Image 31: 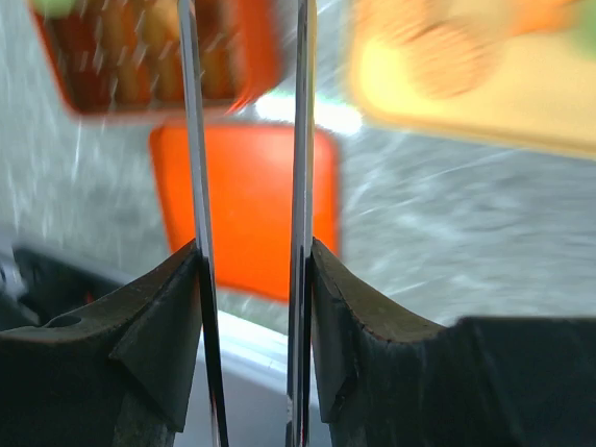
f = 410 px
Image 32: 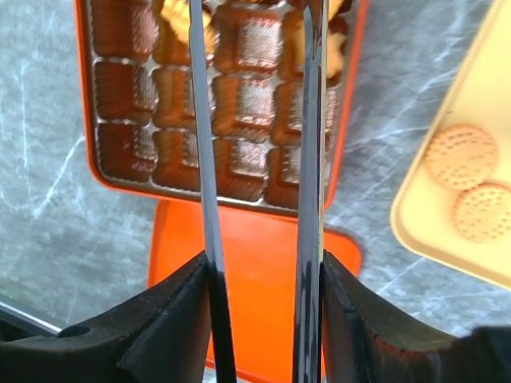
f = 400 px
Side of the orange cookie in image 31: right.
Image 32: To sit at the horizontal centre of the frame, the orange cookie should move left.
